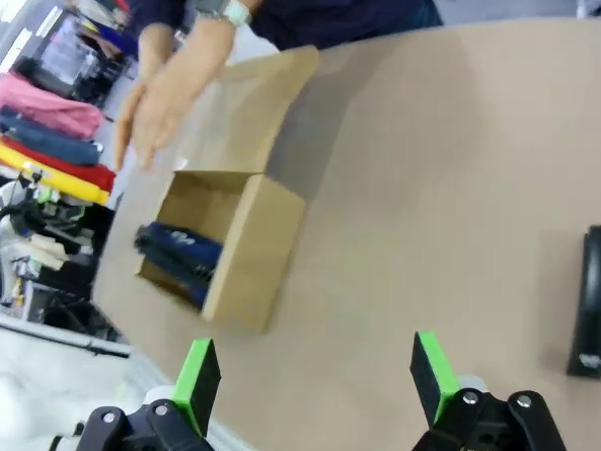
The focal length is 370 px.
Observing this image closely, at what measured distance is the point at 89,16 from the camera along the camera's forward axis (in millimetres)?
3136

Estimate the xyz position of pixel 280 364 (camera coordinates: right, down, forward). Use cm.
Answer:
(-2.5, 16.5, 41.6)

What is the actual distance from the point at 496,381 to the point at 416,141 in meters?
0.268

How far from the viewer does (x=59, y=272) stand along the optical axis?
95.54 inches

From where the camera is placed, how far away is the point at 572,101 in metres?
0.286

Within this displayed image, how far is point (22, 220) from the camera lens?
1.972 feet

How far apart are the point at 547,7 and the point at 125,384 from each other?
2.197m

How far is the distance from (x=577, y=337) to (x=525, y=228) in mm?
115

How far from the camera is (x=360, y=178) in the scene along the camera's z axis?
43.2cm

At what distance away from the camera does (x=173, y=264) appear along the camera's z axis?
451 millimetres

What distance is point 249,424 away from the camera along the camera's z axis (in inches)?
16.20

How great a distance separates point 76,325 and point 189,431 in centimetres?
344.2

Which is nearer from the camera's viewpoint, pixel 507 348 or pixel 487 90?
pixel 507 348

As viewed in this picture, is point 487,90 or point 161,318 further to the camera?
point 161,318

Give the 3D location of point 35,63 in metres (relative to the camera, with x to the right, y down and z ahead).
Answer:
(-1.455, -0.902, 1.500)

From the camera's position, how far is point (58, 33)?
5320mm

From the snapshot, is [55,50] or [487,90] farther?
[55,50]

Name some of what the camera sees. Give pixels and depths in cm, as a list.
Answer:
- box [250, 264]: 41.4 cm
